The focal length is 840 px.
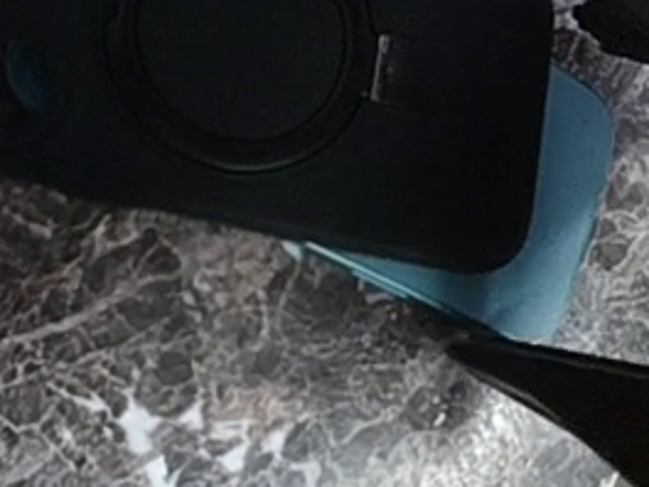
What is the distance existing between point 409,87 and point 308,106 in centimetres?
2.4

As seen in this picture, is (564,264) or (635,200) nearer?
(564,264)

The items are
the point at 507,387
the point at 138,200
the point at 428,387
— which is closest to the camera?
the point at 138,200

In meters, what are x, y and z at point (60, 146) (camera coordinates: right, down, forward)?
(-0.047, -0.017, 0.146)

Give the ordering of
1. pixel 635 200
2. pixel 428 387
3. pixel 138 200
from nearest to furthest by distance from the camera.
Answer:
1. pixel 138 200
2. pixel 428 387
3. pixel 635 200

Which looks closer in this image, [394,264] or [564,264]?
[394,264]

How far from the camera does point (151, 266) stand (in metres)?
0.173

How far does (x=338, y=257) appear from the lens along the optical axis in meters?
0.181

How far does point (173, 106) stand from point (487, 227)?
75 mm

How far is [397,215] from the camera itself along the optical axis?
6.92 inches

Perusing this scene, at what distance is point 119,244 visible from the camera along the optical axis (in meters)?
0.170

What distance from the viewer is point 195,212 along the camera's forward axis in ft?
0.523

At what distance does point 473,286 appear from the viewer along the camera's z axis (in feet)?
0.638

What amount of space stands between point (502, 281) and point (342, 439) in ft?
0.172

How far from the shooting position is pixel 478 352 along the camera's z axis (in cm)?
18.3

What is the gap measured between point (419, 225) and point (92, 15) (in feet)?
0.260

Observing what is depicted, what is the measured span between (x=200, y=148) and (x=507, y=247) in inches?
2.92

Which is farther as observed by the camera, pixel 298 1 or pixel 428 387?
pixel 428 387

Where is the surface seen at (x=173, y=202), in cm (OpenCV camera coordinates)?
(-2.8, -0.8, 15.7)

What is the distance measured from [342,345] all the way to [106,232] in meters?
0.059

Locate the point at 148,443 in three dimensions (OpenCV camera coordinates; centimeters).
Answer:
(-3.6, 4.3, 17.2)

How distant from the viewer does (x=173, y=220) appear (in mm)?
175

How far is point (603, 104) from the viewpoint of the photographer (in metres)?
0.217
